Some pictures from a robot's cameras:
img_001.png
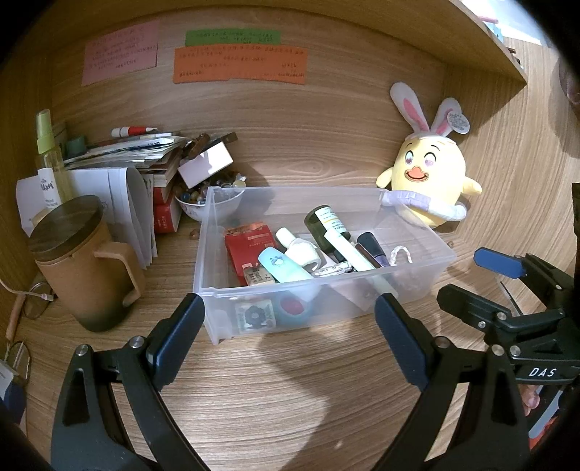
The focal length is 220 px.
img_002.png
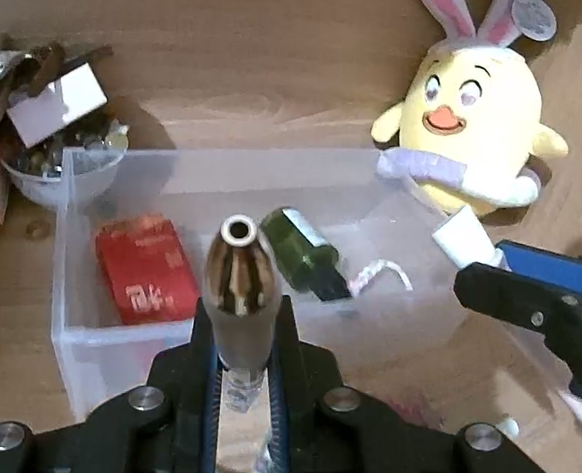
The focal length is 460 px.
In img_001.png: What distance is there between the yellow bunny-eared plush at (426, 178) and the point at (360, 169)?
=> 5.6 in
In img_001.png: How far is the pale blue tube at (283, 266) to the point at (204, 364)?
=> 4.7 in
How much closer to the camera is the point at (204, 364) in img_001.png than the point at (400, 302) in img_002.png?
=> 3.4 in
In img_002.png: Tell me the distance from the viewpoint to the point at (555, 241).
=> 17.4 in
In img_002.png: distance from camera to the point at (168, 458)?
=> 2.8 in
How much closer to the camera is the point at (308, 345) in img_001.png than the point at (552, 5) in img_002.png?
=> 7.8 in
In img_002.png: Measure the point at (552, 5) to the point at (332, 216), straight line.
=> 13.2 in
